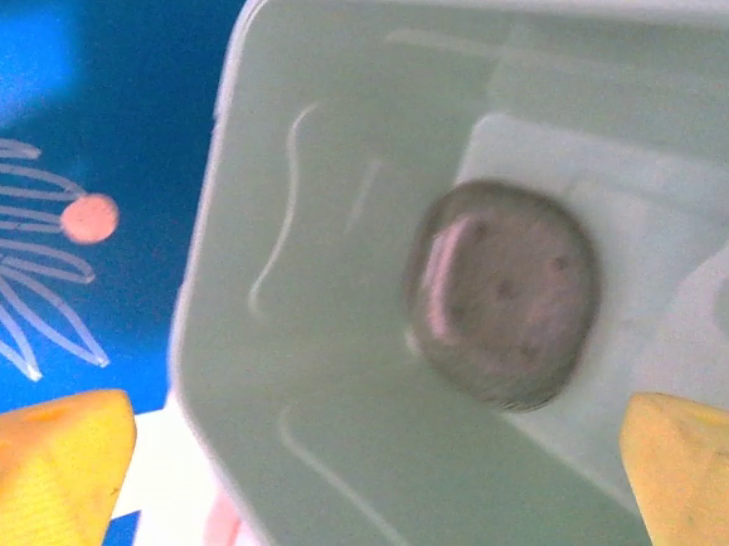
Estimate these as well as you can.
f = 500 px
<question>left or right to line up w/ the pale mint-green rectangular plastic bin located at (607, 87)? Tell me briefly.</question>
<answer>The pale mint-green rectangular plastic bin located at (607, 87) is positioned to the gripper's right.</answer>
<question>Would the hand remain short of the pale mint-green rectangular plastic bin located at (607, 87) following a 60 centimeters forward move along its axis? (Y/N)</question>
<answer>N.</answer>
